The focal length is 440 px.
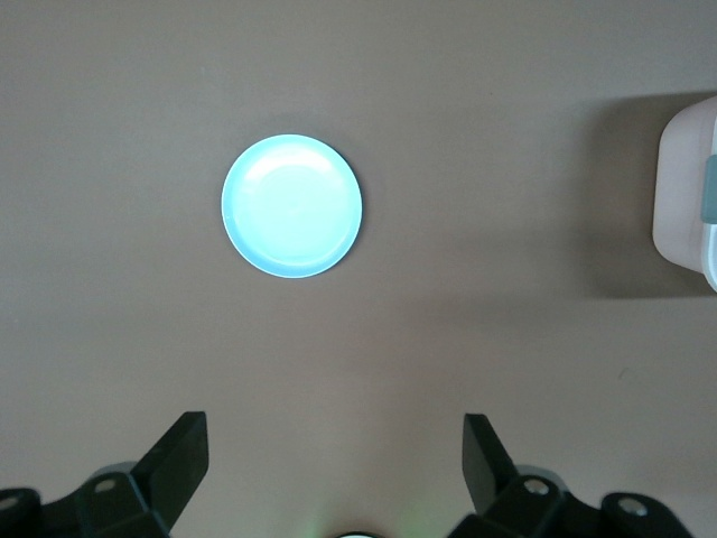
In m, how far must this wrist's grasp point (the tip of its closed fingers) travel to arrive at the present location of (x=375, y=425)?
0.504

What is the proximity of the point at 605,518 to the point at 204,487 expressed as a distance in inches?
28.24

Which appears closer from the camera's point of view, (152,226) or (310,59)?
(310,59)

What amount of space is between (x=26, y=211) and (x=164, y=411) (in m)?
0.349

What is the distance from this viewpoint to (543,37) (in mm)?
524

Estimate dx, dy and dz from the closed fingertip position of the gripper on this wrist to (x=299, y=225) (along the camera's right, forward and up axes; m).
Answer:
(-0.074, 0.420, 0.127)

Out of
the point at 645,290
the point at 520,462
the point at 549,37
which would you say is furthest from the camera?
the point at 520,462

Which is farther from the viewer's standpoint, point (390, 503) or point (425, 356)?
point (390, 503)

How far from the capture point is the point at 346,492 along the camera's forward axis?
667 millimetres

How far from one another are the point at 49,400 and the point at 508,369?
69.5 centimetres

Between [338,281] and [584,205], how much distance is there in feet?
1.109

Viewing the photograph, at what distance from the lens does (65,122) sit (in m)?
0.581

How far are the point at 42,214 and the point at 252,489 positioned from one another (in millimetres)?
511

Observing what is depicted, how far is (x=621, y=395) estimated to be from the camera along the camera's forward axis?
608 mm

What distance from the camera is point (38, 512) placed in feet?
0.327

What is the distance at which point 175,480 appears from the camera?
12.5 centimetres

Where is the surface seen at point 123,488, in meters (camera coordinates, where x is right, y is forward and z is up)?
(-0.057, 0.103, -0.051)

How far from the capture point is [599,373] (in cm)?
60.4

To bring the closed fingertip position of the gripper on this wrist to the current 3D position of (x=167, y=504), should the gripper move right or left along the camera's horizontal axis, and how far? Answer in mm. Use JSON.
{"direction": "left", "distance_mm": 45}

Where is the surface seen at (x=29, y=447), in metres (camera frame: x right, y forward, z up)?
(-0.529, 0.686, -0.277)

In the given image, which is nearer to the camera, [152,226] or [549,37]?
[549,37]

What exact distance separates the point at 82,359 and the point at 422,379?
1.675 feet

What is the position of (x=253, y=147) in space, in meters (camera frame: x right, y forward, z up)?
(-0.139, 0.556, 0.162)

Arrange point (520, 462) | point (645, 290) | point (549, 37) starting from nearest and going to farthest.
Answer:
point (549, 37)
point (645, 290)
point (520, 462)

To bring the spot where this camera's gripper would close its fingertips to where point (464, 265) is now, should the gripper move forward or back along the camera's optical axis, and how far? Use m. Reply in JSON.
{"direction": "forward", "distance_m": 0.421}

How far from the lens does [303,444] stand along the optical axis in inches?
25.79

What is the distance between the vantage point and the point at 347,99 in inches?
21.76
